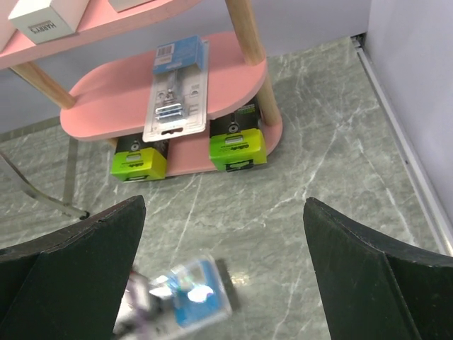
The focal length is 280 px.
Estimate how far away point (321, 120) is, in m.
0.576
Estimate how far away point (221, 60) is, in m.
0.455
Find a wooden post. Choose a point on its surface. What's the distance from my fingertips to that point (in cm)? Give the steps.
Where the fingertips would meet: pixel (221, 203), depth ≈ 14.9 cm
Wooden post: pixel (29, 71), depth ≈ 44.5 cm
Ahead = object depth - fingertip depth = 44.5 - 14.9 = 29.6 cm
Right of the fingertips ≈ -32.2 cm
Down from the fingertips ≈ -17.6 cm
Total distance = √(ahead² + right² + down²) = √(29.6² + (-32.2)² + (-17.6)²) = 47.1 cm
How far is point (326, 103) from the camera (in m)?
0.591
